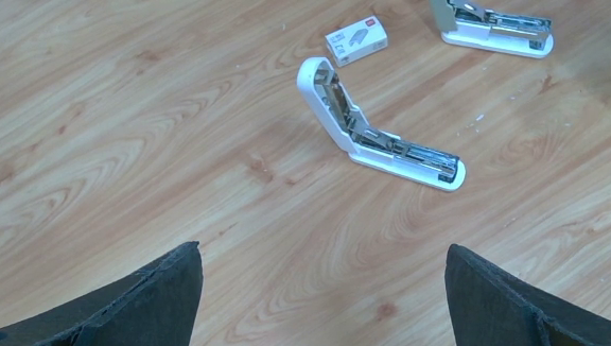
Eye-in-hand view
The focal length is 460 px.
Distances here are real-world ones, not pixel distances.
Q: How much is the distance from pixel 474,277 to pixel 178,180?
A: ~14.1 inches
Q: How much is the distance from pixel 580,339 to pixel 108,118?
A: ~18.6 inches
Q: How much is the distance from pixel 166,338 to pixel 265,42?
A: ~16.1 inches
